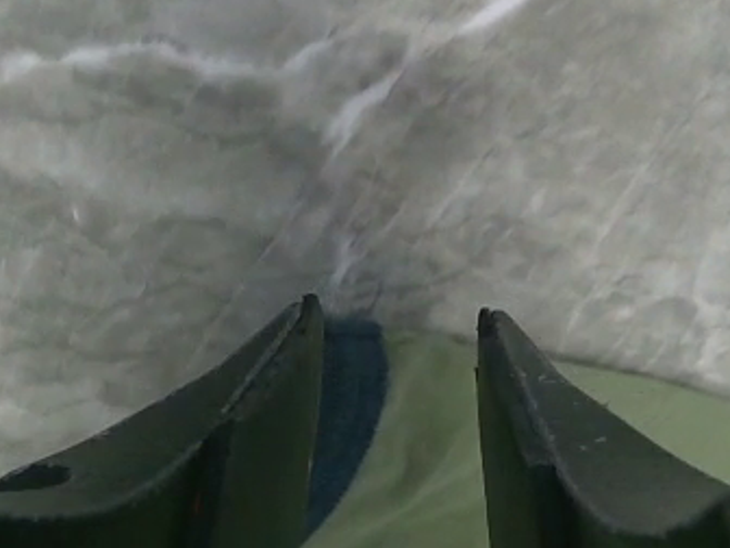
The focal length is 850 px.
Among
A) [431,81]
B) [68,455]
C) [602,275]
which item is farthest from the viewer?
[602,275]

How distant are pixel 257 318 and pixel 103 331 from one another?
3.1cm

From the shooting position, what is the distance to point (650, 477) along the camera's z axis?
0.076 metres

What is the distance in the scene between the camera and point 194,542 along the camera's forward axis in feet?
0.256

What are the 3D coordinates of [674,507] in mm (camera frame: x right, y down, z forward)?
(24, 18, 66)

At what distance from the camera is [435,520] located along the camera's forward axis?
21.3 cm

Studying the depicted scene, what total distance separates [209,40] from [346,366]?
77 mm

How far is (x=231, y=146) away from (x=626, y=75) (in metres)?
0.098

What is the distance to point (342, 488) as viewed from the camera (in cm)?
20.1

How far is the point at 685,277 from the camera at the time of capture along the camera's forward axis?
22.3 centimetres

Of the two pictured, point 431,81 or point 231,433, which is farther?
point 431,81

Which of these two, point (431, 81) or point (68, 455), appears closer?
point (68, 455)

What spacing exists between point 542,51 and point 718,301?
89mm

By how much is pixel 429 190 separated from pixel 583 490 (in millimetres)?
126

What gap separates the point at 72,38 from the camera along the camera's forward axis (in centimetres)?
16.1

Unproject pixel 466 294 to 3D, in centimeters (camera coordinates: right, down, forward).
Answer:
(2.4, 0.5, 20.2)

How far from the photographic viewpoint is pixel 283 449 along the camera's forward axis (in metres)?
0.118

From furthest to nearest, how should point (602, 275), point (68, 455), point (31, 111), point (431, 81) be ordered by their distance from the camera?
point (602, 275), point (431, 81), point (31, 111), point (68, 455)

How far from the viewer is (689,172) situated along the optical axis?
0.707ft

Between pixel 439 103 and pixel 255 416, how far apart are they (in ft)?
0.352

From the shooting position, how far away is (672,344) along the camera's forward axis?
22.7 cm

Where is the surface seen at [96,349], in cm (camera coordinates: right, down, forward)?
(-5.3, 1.5, 17.6)
